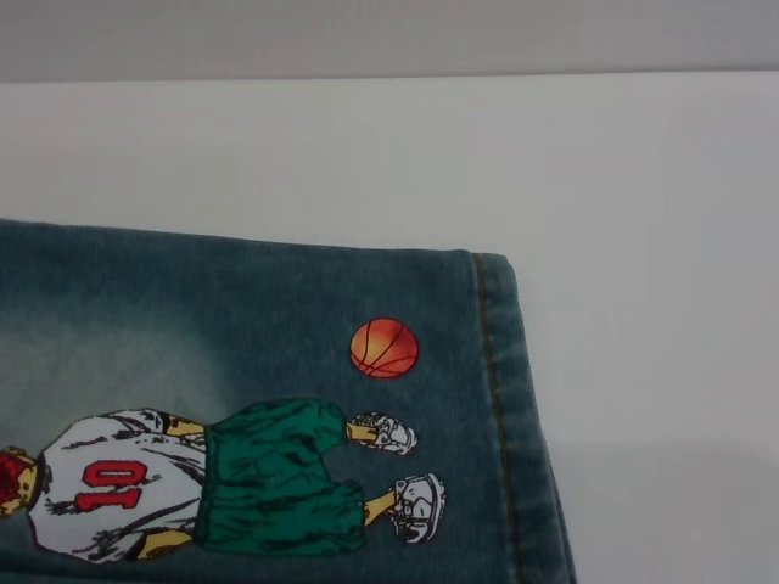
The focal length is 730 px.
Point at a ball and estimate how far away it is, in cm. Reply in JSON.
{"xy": [385, 352], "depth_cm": 29.1}
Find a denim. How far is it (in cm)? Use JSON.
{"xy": [192, 327], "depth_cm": 29.4}
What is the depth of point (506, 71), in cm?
40.7
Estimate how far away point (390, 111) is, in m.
0.388
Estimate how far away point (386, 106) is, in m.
0.390
